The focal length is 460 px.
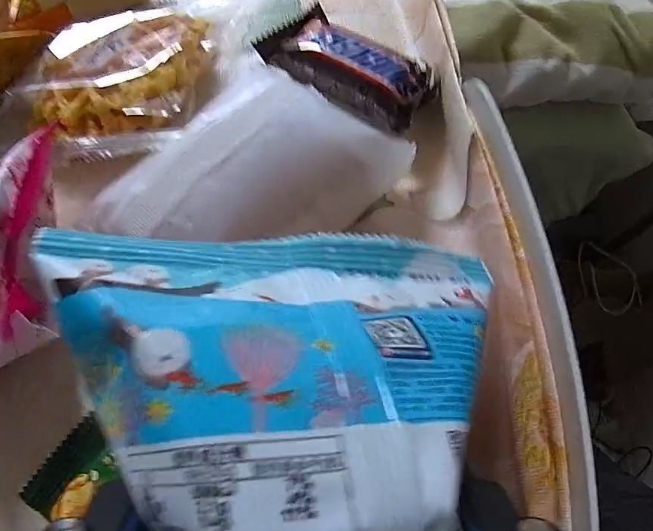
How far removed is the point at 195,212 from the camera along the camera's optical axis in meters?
0.128

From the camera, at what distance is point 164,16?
186 mm

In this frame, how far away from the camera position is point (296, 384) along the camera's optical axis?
8.0 cm

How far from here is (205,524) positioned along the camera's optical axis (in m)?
0.066

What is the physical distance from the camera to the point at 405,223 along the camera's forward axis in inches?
6.24

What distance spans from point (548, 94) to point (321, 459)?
452 mm

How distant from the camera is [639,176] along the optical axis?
600 millimetres

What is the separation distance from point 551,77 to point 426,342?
411 mm

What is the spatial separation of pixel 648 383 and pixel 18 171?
2.658 ft

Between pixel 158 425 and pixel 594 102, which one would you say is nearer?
pixel 158 425

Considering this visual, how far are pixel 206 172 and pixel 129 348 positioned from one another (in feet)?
0.217

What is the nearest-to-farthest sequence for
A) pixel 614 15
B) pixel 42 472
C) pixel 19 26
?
pixel 42 472 → pixel 19 26 → pixel 614 15

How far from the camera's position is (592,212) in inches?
22.77

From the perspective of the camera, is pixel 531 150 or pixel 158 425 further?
pixel 531 150

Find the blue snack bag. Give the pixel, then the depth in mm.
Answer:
(288, 409), 77 mm

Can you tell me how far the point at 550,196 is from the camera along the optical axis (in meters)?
0.521

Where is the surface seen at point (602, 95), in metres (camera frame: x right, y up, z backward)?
(0.288, 0.185, -0.396)

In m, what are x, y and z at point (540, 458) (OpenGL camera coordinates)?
(0.052, -0.044, -0.094)
